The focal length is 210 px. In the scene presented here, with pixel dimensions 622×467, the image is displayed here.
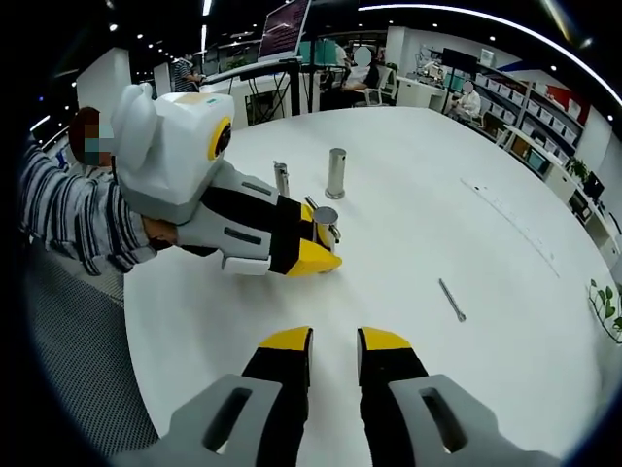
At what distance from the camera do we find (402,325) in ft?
0.527

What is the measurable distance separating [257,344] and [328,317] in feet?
0.216

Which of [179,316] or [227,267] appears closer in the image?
[227,267]

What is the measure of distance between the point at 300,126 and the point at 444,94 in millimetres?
3848

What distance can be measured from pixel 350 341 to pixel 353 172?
24.8cm

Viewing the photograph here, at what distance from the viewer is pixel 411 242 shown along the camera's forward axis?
0.222 metres

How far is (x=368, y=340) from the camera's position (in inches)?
3.62

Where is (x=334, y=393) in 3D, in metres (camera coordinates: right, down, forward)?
(0.009, 0.118, 0.124)

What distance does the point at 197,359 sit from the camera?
13.1cm

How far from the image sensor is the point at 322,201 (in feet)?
0.863

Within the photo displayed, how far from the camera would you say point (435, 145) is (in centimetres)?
43.4

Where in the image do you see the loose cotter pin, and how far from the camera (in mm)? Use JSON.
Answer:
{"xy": [451, 301], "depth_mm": 173}

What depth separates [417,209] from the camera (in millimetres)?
260

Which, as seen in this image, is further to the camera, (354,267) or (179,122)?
(354,267)

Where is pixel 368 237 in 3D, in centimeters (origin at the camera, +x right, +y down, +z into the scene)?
(5.0, 0.0, 22.6)

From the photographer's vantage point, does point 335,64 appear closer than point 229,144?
No

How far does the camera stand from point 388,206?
10.31 inches

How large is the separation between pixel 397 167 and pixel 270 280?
0.285 metres
